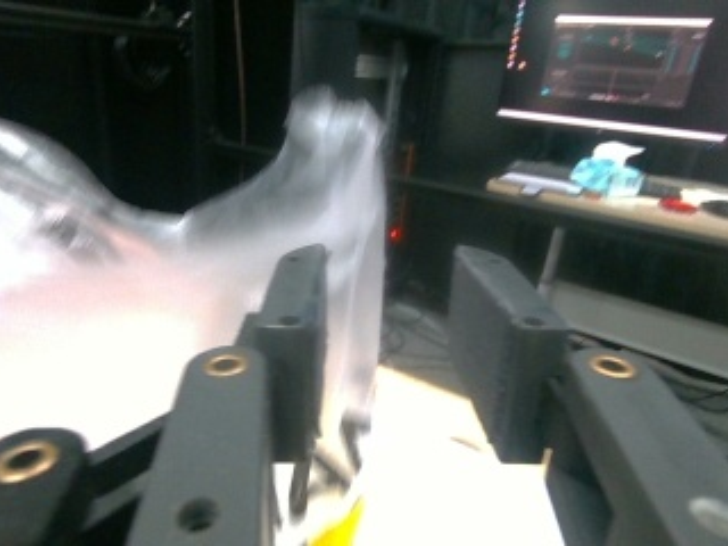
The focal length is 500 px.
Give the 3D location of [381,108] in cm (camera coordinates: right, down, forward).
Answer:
(6.9, -67.0, 201.0)

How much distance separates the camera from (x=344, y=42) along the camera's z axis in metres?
1.50

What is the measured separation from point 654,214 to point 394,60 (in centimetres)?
125.4

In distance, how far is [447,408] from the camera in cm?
50.7

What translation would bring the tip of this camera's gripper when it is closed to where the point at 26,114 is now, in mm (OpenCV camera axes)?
(-827, -394, 1055)

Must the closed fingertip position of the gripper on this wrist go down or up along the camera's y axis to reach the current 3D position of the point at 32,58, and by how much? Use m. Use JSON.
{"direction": "up", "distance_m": 0.519}

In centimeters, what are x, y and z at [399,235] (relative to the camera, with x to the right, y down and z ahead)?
(15.0, -16.1, 212.3)

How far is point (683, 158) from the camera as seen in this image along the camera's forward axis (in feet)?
4.94

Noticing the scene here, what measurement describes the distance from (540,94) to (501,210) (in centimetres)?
60.4

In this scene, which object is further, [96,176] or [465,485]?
[96,176]

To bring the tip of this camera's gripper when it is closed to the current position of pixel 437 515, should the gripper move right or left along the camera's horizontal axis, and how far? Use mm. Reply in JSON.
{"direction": "right", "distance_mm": 49}

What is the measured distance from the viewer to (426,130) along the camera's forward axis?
2.04 meters

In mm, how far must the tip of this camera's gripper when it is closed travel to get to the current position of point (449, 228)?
1901

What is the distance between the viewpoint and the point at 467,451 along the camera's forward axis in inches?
17.27

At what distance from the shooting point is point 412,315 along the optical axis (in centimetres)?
209.3

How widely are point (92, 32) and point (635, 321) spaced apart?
1677 millimetres

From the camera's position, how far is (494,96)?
6.041 feet

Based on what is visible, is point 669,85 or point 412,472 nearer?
point 412,472

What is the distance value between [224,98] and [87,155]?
0.42 metres

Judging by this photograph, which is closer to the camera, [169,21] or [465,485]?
[465,485]

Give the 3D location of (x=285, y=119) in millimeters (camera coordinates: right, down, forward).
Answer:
(-224, -437, 1399)

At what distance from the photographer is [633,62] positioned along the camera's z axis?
4.375 feet

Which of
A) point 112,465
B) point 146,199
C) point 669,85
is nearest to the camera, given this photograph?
point 112,465

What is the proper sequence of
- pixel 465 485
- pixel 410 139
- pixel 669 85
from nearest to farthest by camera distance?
1. pixel 465 485
2. pixel 669 85
3. pixel 410 139

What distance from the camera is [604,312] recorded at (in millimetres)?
1575

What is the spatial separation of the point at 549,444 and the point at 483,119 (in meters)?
1.96

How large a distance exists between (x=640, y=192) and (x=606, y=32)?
1.532 feet
